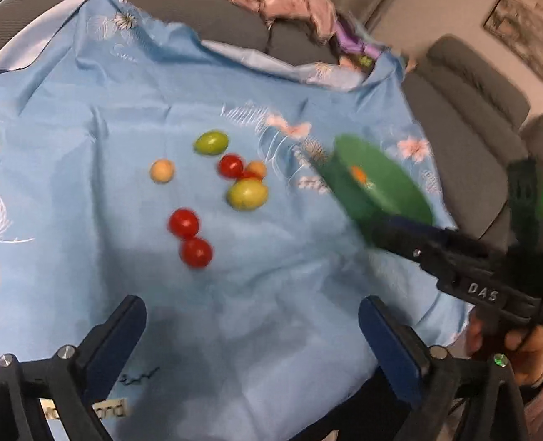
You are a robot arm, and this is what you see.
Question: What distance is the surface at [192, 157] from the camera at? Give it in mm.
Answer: 306 mm

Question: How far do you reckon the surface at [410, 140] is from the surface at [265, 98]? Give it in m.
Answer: 0.541 m

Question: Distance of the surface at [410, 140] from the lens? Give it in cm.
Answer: 74.7 cm

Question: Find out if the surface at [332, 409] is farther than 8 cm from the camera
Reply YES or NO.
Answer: YES

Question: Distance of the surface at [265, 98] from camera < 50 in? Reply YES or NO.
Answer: YES

